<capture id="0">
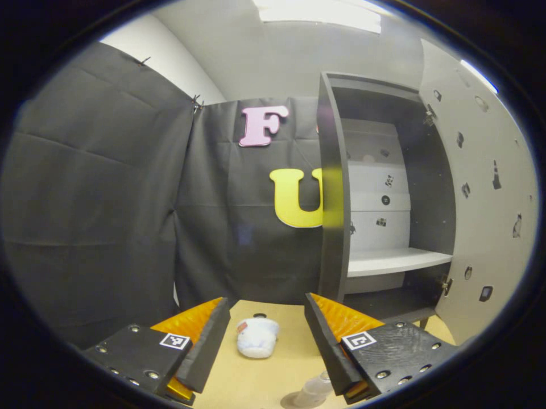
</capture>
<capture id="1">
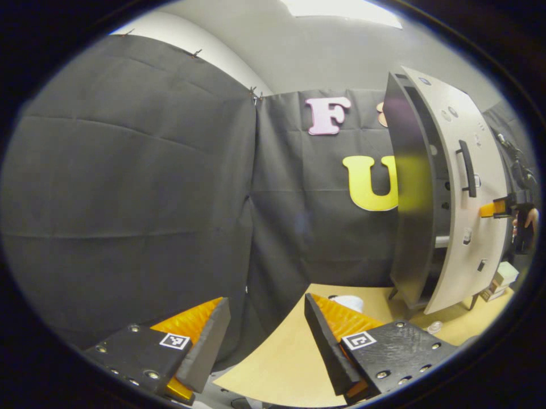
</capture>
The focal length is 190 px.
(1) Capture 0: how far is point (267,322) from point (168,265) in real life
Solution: 67.5cm
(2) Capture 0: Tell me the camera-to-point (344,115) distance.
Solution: 68.5cm
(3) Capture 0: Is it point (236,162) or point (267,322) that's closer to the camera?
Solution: point (267,322)
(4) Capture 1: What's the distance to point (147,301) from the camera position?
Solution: 45.6cm
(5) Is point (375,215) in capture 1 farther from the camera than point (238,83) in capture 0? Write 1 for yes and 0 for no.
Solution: 0
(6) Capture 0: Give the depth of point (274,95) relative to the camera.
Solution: 247.8cm
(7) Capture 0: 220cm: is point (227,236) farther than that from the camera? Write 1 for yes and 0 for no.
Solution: 0
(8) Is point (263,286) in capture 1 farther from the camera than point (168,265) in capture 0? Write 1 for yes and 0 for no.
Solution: 1
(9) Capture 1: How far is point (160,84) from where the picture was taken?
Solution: 50.6cm
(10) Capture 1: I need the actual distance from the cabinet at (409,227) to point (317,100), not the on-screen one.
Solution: 107.7cm
